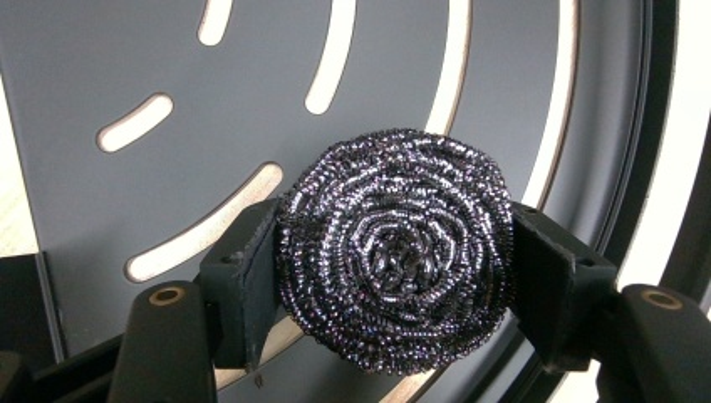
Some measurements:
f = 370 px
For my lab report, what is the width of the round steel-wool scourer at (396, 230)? ~2.1 inches
